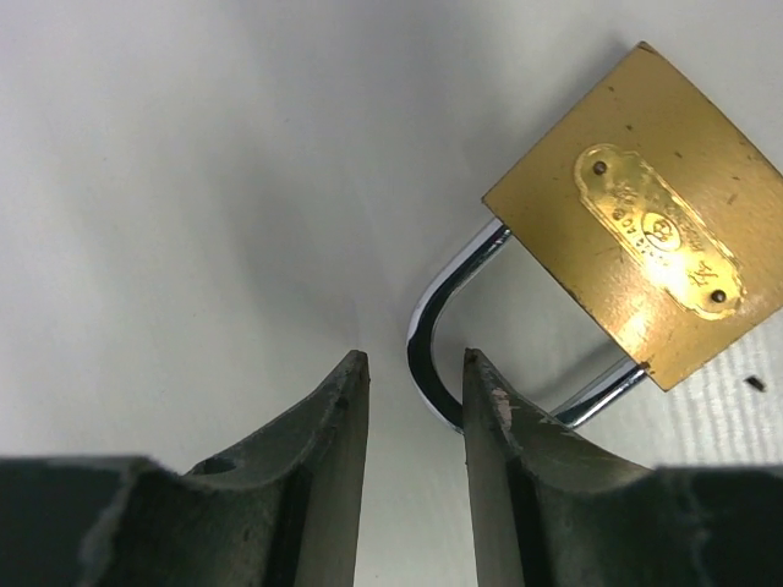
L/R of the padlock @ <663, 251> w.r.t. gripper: Right
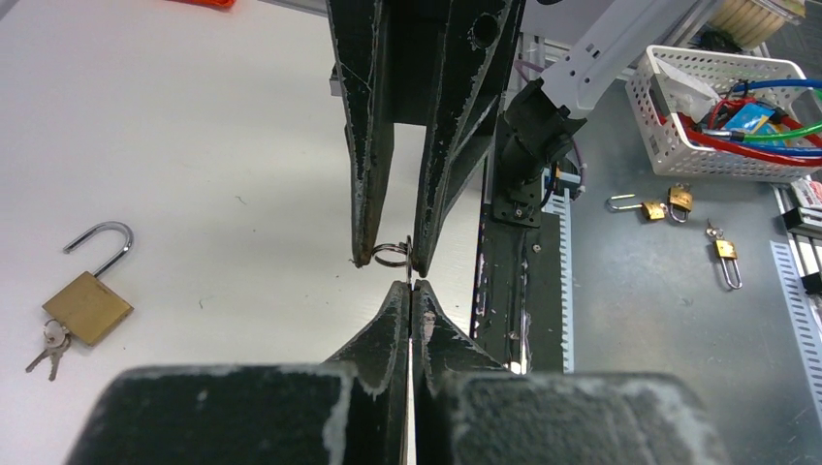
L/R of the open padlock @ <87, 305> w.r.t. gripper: Left
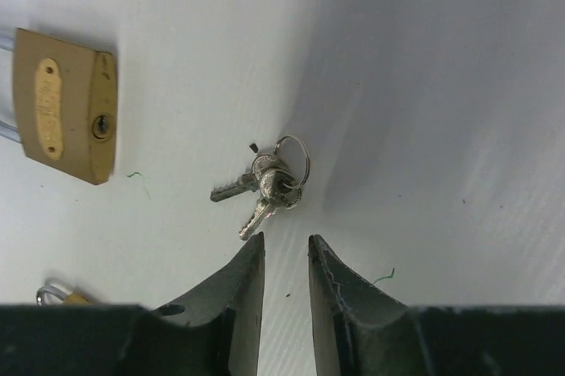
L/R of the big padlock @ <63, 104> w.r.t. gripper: Left
